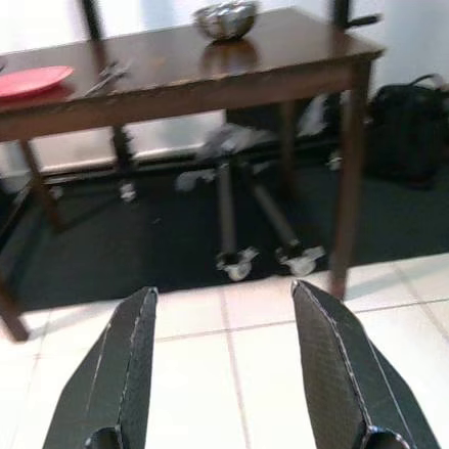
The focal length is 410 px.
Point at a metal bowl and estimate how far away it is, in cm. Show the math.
Location: (226, 18)
Opposite edges: (196, 26), (257, 15)
Span in the image = √((257 - 196)² + (26 - 15)²) = 62 px
Real span ≈ 14.2 cm
Depth = focal length × real span / span in the image = 410 × 14.2 / 62 = 93.9 cm
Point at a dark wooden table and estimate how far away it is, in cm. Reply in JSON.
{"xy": [167, 88], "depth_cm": 74.1}
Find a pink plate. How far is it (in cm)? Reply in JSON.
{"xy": [26, 82], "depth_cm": 86.4}
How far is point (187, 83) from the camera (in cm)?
73.6
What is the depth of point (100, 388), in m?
0.073
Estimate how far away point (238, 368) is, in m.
0.988
